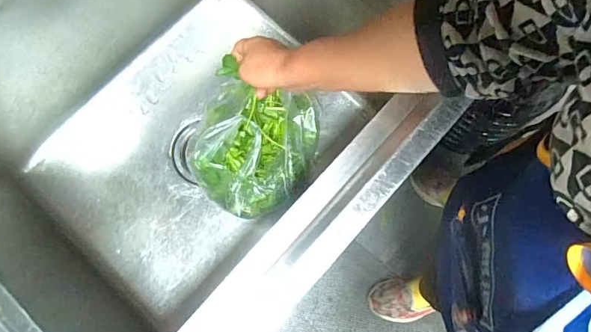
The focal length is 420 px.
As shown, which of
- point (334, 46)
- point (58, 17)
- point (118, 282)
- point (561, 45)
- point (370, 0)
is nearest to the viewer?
point (561, 45)

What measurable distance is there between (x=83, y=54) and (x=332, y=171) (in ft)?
1.462

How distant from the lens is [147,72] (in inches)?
28.40

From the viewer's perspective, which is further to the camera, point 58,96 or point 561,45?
point 58,96

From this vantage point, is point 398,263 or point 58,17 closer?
point 58,17

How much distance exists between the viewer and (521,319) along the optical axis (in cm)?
30.6

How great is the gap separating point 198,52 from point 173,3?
0.292 ft

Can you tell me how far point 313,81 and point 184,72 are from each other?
362 mm

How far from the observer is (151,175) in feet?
2.309

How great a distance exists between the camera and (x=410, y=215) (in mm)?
1177

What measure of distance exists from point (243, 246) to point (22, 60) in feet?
1.332

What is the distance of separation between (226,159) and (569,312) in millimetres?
466

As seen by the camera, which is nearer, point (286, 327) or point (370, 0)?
point (370, 0)

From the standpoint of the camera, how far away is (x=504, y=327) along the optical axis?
324 mm

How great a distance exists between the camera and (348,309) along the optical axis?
116.5 centimetres

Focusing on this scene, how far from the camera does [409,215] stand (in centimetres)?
117.8

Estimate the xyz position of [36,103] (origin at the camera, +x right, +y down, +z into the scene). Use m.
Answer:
(-0.380, -0.092, 0.622)

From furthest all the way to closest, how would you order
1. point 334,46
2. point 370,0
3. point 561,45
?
point 370,0
point 334,46
point 561,45

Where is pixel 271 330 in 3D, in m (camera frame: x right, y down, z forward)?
(-0.064, 0.446, 1.145)

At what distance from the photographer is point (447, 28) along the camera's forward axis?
33.3 cm

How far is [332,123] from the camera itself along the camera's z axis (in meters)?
0.708

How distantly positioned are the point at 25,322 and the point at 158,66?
44.9cm

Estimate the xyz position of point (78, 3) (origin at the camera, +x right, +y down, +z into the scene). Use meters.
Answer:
(-0.295, -0.221, 0.575)
